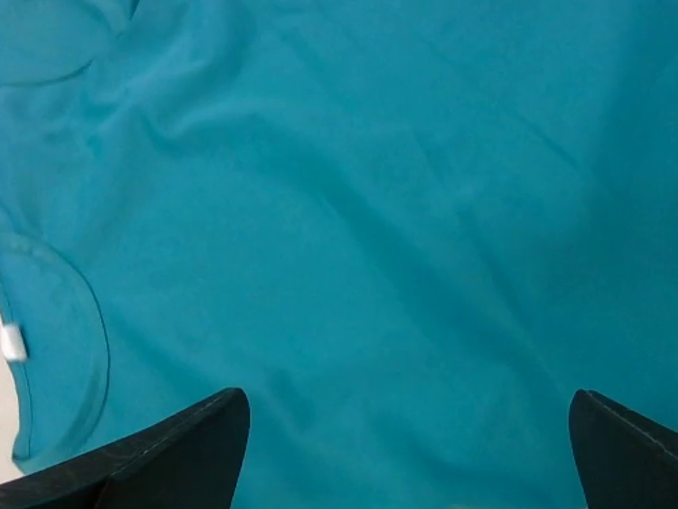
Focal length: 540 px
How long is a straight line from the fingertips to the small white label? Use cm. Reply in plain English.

Estimated at 36.9 cm.

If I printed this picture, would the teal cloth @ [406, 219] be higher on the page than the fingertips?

Yes.

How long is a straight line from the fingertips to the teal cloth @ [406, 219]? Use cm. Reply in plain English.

Estimated at 18.2 cm.

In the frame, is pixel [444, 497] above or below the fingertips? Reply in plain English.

Pixel [444, 497] appears below the fingertips in the frame.

